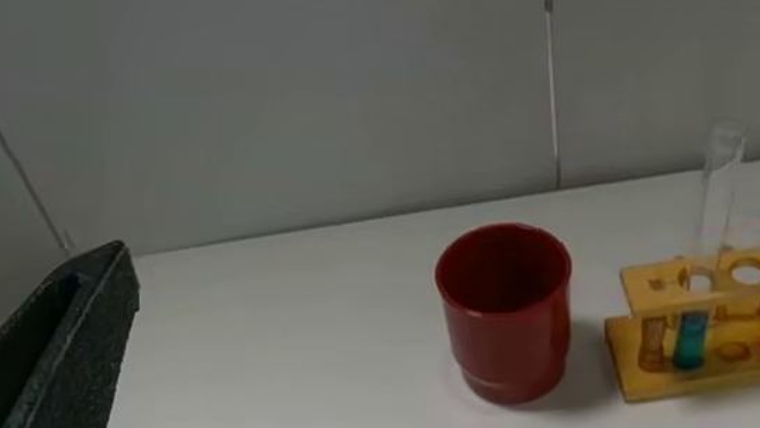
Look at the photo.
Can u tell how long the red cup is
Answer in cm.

Around 11.2cm, longest side.

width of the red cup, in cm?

Maybe 7.2cm.

